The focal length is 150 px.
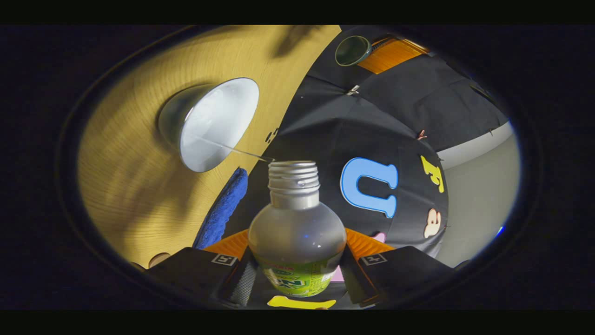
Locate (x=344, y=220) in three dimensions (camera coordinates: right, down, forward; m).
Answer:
(0.195, 0.167, 0.545)

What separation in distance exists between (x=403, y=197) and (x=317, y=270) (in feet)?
2.221

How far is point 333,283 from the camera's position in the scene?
0.384 meters

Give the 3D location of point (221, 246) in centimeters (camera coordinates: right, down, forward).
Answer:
(-5.3, 5.3, 9.2)

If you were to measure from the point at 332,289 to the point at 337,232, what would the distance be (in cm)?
47.5

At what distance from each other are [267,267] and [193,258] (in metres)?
0.049

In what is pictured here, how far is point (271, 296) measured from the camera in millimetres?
358

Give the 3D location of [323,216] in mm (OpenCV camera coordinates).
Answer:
(18, 23, 88)

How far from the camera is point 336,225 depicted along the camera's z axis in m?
0.088

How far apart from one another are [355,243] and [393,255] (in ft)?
0.110

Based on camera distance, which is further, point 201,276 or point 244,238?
point 244,238

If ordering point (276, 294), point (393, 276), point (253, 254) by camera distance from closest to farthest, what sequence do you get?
point (393, 276) < point (253, 254) < point (276, 294)

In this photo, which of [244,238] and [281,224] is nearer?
[281,224]

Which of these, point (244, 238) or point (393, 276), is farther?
point (244, 238)

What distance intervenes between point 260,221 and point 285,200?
0.024 metres

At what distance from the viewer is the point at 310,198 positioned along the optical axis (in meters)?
0.088

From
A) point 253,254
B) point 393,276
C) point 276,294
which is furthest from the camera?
point 276,294

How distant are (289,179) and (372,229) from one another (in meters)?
0.577

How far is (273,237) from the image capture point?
0.080 metres

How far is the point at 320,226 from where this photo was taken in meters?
0.082

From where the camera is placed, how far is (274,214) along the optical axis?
0.088 metres

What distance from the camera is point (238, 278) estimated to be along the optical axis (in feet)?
0.206

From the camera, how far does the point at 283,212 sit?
8.7 cm
